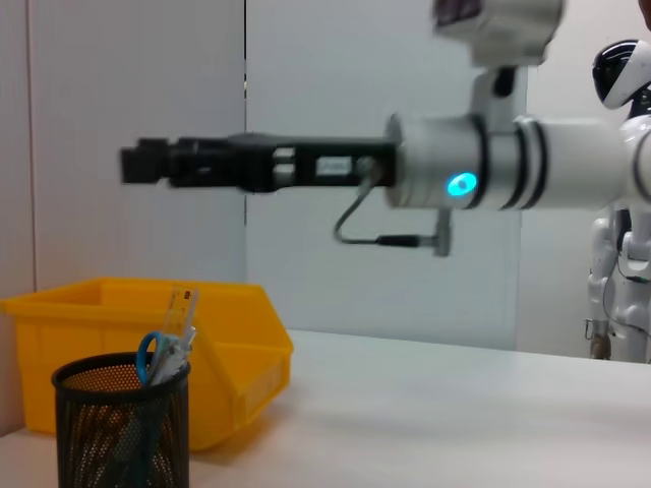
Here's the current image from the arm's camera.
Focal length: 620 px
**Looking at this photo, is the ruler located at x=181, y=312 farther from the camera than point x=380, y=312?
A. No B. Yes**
A.

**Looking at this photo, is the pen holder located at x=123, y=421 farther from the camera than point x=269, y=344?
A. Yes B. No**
B.

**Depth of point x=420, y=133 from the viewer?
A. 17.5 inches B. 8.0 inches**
A.

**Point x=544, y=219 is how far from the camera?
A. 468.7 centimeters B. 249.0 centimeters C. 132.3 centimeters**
B.

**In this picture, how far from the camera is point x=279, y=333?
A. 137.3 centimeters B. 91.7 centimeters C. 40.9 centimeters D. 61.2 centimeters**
D.

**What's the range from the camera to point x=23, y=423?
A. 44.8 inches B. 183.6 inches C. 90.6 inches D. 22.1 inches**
D.

